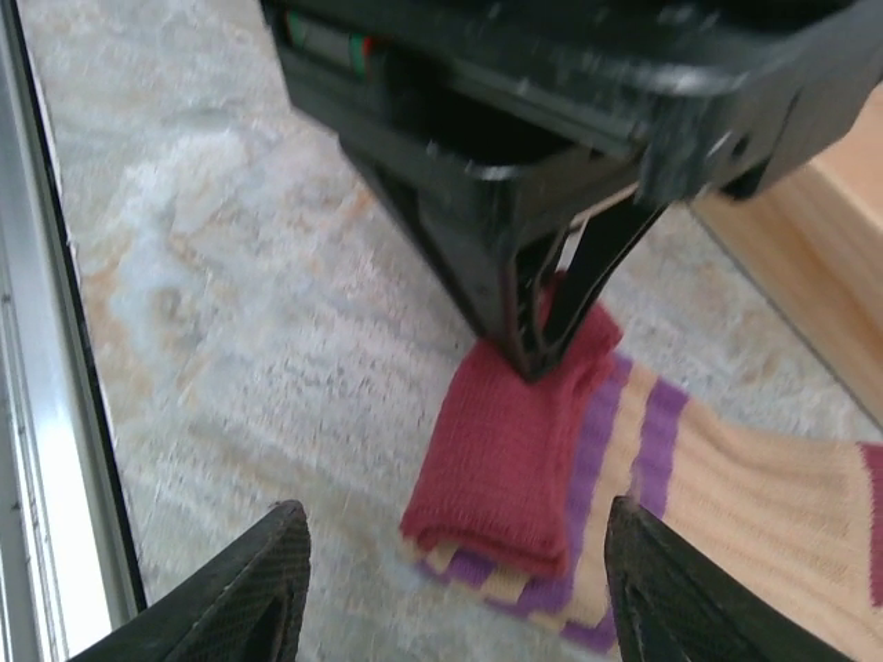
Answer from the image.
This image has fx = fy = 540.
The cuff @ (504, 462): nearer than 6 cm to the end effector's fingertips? yes
